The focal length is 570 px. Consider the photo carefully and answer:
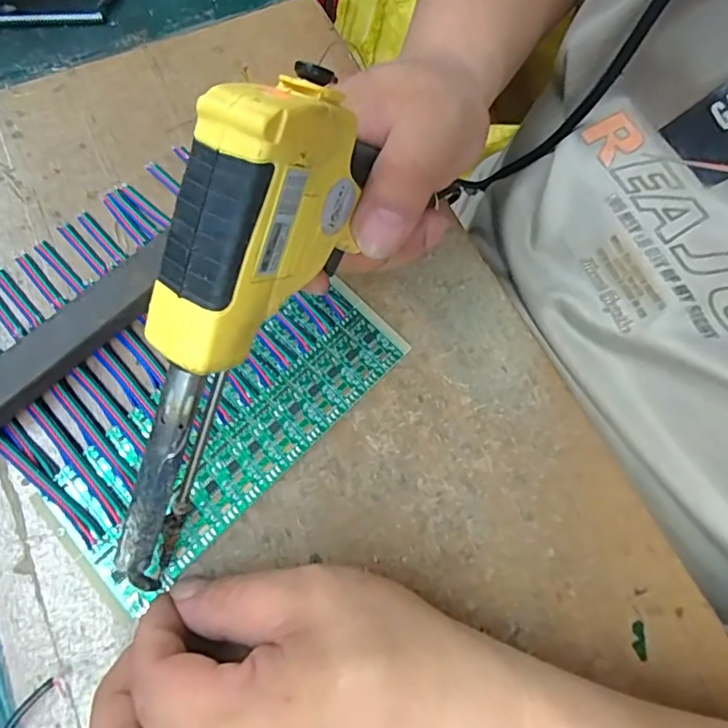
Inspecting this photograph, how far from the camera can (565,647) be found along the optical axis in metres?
0.252

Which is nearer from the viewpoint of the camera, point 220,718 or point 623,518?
point 220,718

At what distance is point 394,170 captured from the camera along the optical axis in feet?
0.625

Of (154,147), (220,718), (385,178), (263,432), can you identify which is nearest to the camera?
(220,718)

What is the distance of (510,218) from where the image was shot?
1.012ft

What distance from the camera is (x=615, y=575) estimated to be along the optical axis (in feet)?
0.861

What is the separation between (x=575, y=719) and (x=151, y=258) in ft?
0.739

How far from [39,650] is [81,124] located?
0.806 ft

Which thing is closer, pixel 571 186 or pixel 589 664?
pixel 589 664

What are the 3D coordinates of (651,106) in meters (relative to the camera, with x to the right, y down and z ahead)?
(0.127, -0.116, 0.255)

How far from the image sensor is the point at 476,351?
0.280m

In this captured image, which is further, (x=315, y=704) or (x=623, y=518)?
(x=623, y=518)

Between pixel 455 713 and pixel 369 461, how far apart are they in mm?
99

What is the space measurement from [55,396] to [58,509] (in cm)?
4.8

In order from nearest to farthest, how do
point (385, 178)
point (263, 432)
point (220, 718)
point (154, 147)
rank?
point (220, 718) < point (385, 178) < point (263, 432) < point (154, 147)

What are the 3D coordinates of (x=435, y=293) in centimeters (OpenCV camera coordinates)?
(3.4, -3.7, 28.4)

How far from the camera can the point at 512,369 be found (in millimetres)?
279

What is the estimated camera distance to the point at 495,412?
273 millimetres

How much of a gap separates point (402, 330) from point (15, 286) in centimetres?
18.6

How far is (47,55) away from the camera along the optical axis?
0.286 metres

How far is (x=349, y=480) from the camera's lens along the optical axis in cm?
25.5

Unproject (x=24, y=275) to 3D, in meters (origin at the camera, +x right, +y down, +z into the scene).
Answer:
(-0.162, -0.042, 0.250)

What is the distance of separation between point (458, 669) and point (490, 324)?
0.151 m
